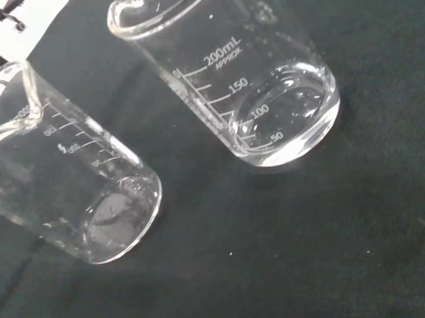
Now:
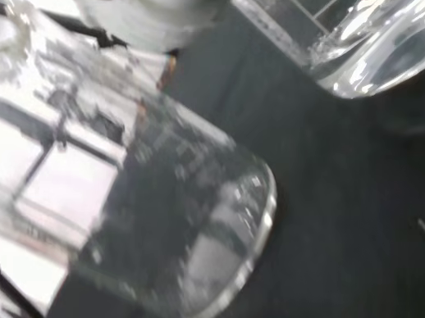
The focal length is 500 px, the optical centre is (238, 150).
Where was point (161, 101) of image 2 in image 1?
[102, 135]
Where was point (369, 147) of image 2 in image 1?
[219, 199]
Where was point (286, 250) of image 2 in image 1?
[162, 241]
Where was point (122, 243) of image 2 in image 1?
[65, 222]
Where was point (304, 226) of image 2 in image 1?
[175, 230]
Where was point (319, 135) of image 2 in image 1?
[194, 172]
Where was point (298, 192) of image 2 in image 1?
[175, 205]
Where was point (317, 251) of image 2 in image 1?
[180, 249]
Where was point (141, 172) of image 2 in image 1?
[85, 184]
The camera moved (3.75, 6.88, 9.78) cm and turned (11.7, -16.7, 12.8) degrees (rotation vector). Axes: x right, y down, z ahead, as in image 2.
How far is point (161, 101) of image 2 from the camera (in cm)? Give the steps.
Same point in image 1: (102, 135)
Lens distortion: small
Without the rotation = (102, 135) rotated by (-11.7, 16.7, -12.8) degrees = (261, 251)
Parallax in y = 251 - 101 = 150 px
Pixels from centre = 251 - 150 = 101 px
Depth = (focal length * move down - pixels from centre * move ahead) / parallax = (500 * 6.88 - 101 * 9.78) / 150 = (3440 - 987.78) / 150 = 2452.22 / 150 = 16.3 cm
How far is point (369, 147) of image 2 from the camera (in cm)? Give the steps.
Same point in image 1: (219, 199)
Lens distortion: small
Without the rotation = (219, 199) rotated by (-11.7, 16.7, -12.8) degrees = (394, 295)
Parallax in y = 295 - 147 = 148 px
Pixels from centre = 295 - 150 = 145 px
Depth = (focal length * move down - pixels from centre * move ahead) / parallax = (500 * 6.88 - 145 * 9.78) / 148 = (3440 - 1418.1) / 148 = 2021.9 / 148 = 13.7 cm
